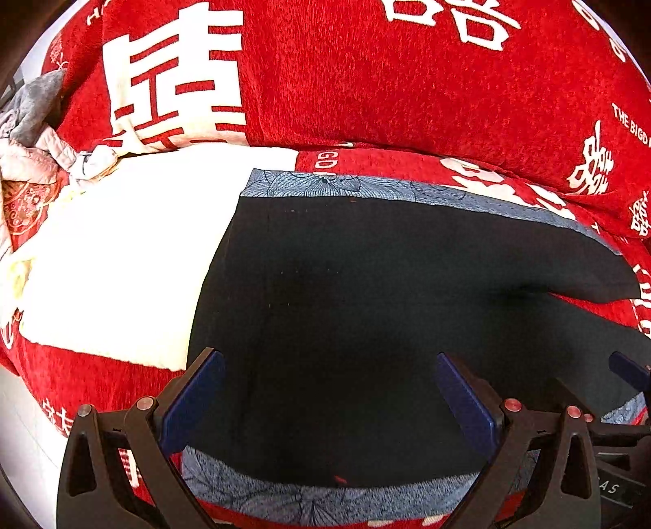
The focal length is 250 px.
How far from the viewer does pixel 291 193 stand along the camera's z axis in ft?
0.93

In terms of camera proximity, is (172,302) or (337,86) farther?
(337,86)

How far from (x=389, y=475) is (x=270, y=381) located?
4.24 inches

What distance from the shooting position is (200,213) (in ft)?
0.91

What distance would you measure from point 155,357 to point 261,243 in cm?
15.5

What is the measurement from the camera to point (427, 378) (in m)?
0.16

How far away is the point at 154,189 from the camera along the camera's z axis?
29.9 cm

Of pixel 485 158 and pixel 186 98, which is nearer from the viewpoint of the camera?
pixel 186 98

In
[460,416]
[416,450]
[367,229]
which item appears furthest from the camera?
[367,229]

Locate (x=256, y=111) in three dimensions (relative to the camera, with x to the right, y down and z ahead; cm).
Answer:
(-11.6, -27.1, 33.1)

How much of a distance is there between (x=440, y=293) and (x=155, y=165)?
0.47 metres

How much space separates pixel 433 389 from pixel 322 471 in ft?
0.32

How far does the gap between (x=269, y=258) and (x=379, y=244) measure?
0.341 ft

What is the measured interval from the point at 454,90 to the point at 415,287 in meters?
0.31

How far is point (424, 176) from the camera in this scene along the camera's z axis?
0.33 metres

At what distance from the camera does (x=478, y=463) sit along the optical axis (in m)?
0.12

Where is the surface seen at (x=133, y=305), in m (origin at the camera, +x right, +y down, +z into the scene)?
(-0.209, 0.030, 0.210)

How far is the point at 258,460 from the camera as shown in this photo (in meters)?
0.13

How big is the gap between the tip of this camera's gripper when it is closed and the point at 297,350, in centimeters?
5.6

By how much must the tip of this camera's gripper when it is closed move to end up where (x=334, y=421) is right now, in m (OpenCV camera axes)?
(0.005, 0.061, 0.017)

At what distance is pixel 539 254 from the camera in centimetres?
22.6

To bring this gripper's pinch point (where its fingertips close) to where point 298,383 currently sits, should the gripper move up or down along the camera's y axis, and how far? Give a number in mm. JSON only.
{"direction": "down", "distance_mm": 39}

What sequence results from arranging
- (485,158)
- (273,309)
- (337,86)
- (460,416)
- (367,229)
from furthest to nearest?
(485,158)
(337,86)
(367,229)
(273,309)
(460,416)

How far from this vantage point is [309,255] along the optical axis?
0.751ft

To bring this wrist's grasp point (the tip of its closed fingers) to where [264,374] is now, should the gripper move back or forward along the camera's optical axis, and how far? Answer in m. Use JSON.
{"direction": "forward", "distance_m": 0.038}

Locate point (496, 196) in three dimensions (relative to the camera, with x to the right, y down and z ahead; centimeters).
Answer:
(26.6, -12.8, 31.4)

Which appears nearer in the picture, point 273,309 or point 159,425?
point 159,425
